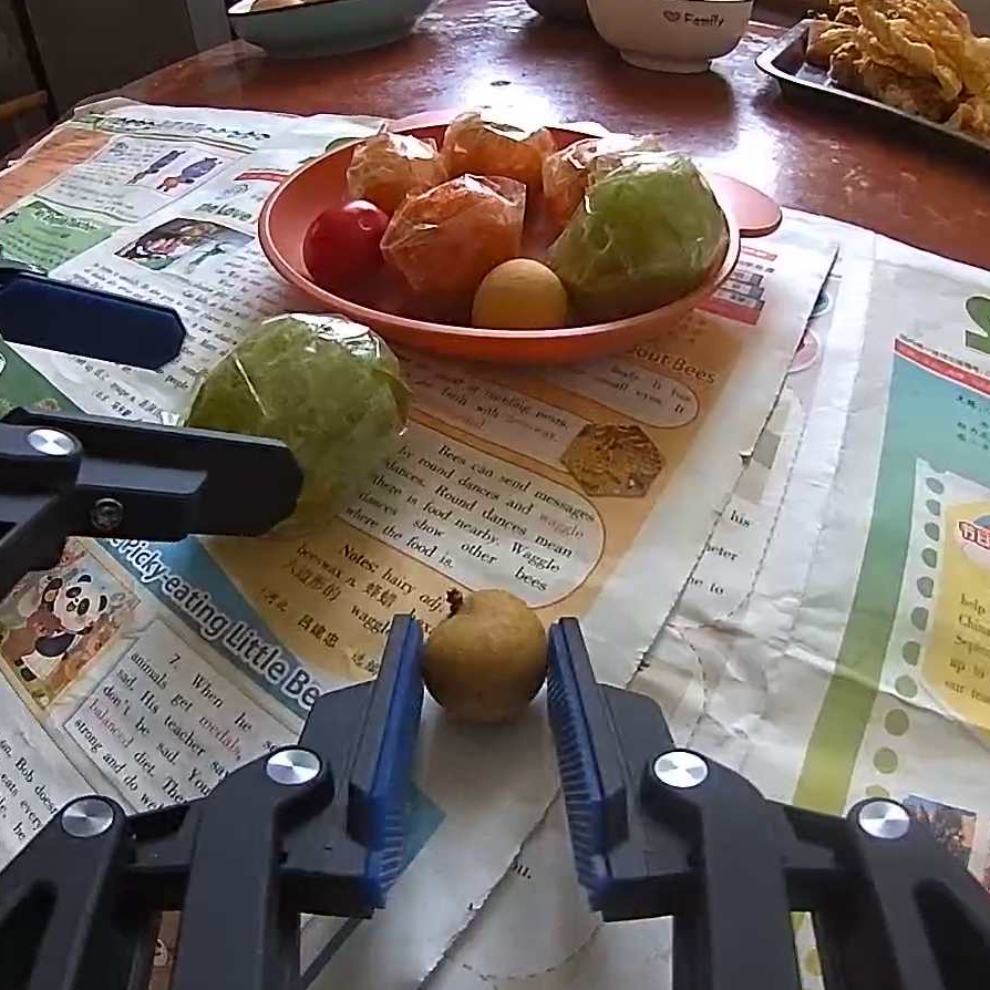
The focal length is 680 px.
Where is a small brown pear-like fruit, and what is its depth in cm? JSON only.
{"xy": [488, 649], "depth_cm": 11.2}
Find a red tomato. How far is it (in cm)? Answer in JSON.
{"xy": [340, 249], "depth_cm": 18.9}
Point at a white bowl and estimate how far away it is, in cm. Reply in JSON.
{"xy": [667, 24], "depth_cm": 33.7}
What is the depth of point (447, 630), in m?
0.116
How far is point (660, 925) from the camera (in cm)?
9.5
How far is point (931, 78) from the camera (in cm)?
30.6
